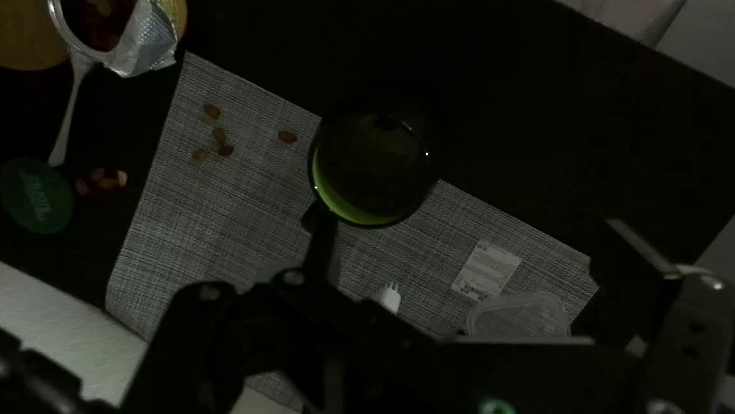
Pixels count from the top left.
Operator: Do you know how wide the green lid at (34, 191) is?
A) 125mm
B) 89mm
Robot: B)
